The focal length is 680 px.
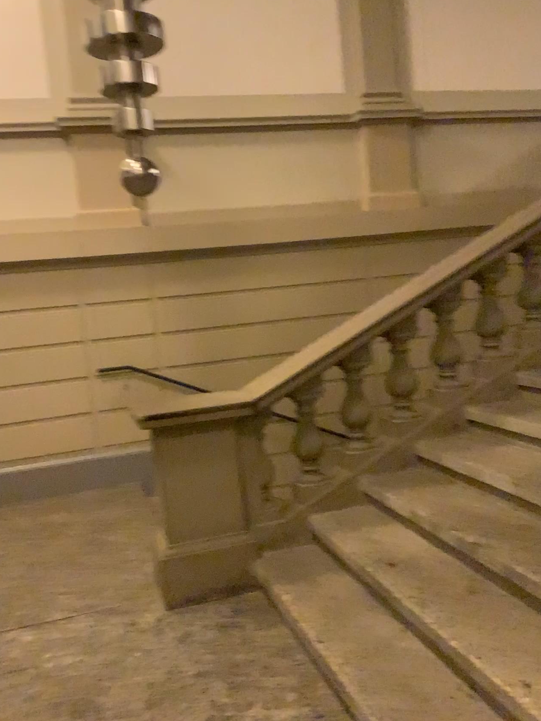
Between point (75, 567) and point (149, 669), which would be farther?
point (75, 567)

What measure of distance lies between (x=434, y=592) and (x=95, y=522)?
276cm

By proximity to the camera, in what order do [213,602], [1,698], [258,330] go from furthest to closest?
[258,330], [213,602], [1,698]

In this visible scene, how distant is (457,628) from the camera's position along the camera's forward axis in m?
2.32

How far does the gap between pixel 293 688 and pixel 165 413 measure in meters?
1.38

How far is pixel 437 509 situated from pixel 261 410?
994 mm

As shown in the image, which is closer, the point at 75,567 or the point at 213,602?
the point at 213,602

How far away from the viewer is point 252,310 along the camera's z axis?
12.2 feet

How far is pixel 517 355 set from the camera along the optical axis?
3968 mm

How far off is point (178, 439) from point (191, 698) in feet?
3.91

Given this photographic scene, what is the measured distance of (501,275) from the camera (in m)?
4.00

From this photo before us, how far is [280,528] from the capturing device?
3584 millimetres

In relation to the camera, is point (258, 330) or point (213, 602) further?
point (258, 330)

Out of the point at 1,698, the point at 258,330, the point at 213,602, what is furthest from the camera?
the point at 258,330

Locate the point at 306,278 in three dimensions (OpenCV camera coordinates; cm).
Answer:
(20, -45, 372)

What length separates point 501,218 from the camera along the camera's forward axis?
385cm

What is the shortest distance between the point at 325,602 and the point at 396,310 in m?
1.60

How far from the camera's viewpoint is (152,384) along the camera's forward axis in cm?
366

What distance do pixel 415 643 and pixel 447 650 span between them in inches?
10.3

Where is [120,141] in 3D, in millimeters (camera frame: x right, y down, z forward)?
(-712, -1040, 3199)

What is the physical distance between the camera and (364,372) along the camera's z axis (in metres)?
3.73

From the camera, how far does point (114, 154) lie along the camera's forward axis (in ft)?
10.4

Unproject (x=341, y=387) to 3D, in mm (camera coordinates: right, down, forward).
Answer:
(385, 148, 3699)
